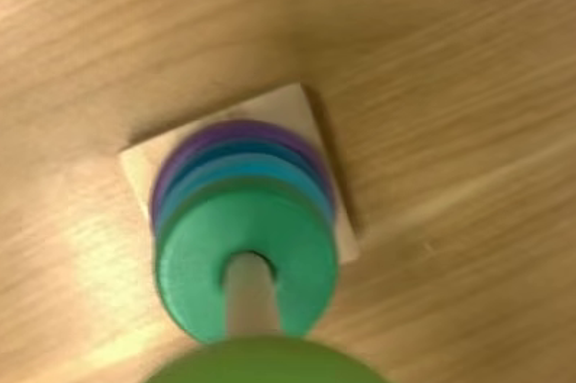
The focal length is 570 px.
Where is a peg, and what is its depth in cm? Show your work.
Position in the image: (251, 296)
Endpoints: (225, 296), (274, 292)
Size in pixels = sqrt((274 - 225)^2 + (296 - 292)^2) = 49 px
Real size: about 1.3 cm
Depth = focal length * real size / size in pixels = 570 * 1.3 / 49 = 15.1 cm
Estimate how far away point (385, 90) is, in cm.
25.8
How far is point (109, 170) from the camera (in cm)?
26.3
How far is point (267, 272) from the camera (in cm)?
16.6
